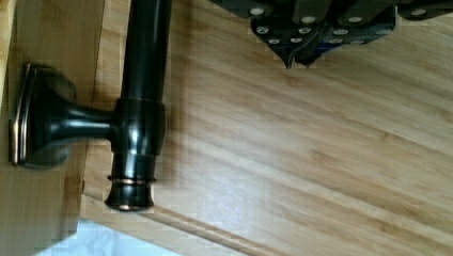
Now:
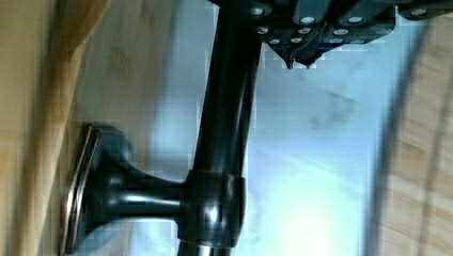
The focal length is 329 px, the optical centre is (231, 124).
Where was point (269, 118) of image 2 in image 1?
out of view
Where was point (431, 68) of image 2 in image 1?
out of view
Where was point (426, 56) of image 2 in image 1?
out of view
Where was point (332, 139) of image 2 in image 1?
out of view
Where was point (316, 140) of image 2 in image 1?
out of view
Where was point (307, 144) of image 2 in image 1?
out of view
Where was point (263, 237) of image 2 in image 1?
out of view
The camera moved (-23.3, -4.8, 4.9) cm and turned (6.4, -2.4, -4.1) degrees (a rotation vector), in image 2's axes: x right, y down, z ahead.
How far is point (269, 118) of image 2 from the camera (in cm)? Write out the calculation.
In image 1: out of view, so can't triangulate
Depth by eye ≈ 21.3 cm
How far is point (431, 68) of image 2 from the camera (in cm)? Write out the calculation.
In image 1: out of view, so can't triangulate
Depth by eye ≈ 21.5 cm
